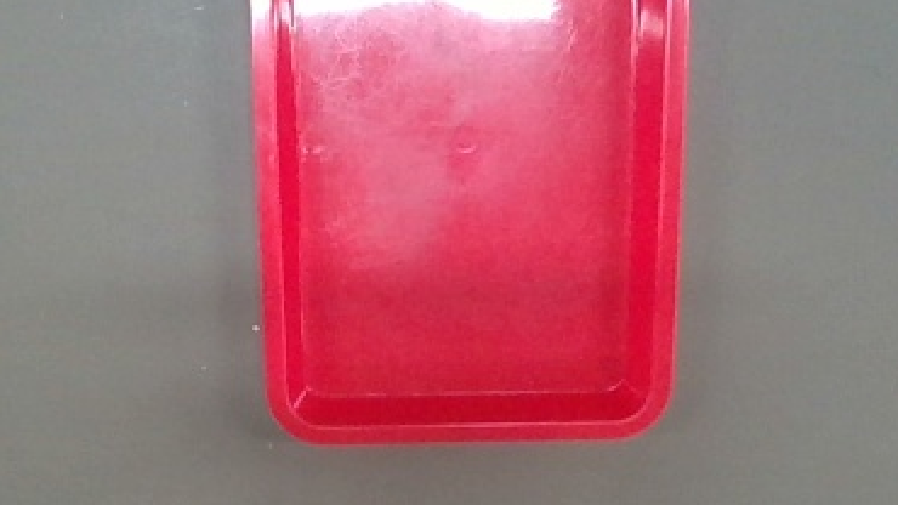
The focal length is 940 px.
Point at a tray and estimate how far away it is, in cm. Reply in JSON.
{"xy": [474, 69], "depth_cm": 59.7}
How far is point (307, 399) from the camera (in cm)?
62.9
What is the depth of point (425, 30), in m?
0.59
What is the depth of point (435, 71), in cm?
59.7
